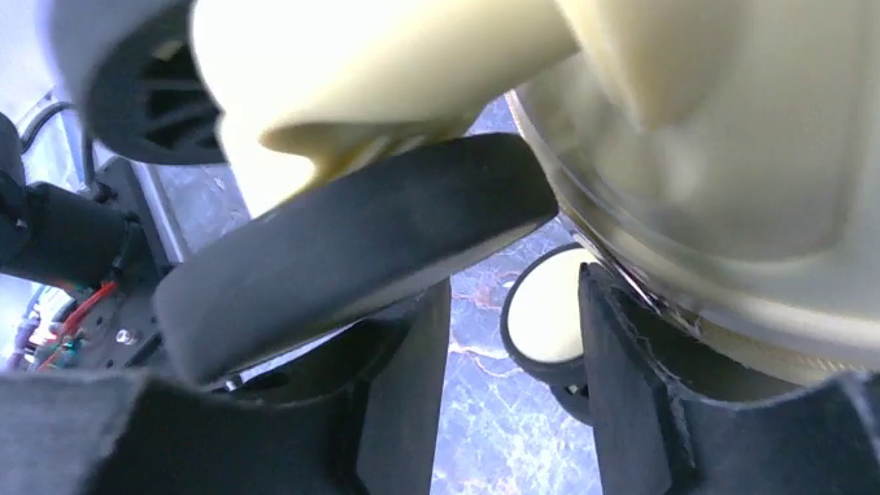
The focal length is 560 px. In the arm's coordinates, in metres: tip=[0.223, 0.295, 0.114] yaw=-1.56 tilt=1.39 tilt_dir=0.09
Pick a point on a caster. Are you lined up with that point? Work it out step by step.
Caster: at (540, 315)
Going straight down, the gripper lands at: (616, 357)
Offset right in the picture ~ -0.013 m
Offset up in the picture ~ 0.005 m
Picture right, in the arm's axes = (cos(yaw), sin(yaw)) = (cos(-1.56), sin(-1.56)) = (0.011, -1.000)
Picture up, in the arm's axes = (-sin(yaw), cos(yaw)) = (1.000, 0.011)
Move = offset right * picture right + offset up * picture up = -0.013 * (0.011, -1.000) + 0.005 * (1.000, 0.011) = (0.005, 0.013) m
New position = tip + move = (0.223, 0.295) + (0.005, 0.013) = (0.228, 0.308) m
Length of the move = sqrt(0.005**2 + 0.013**2) = 0.014 m
Lined up (within 0.02 m)? 0.014 < 0.02, so yes
